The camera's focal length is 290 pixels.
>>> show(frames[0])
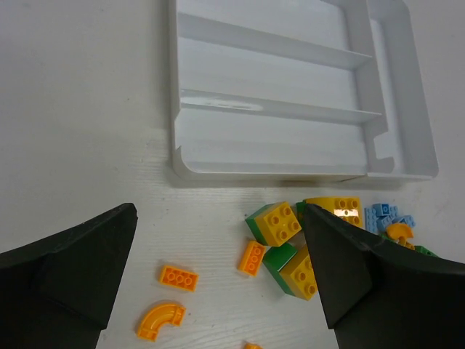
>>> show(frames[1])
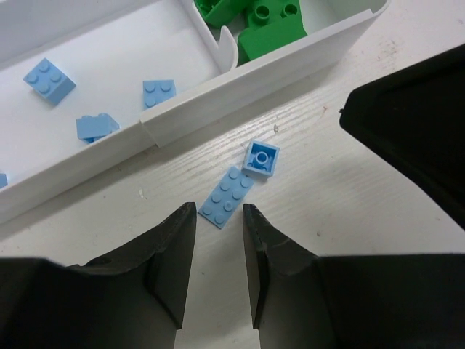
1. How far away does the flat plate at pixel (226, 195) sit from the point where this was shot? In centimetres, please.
15.5 cm
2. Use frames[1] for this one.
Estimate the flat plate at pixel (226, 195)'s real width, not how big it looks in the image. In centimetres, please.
1.6 cm
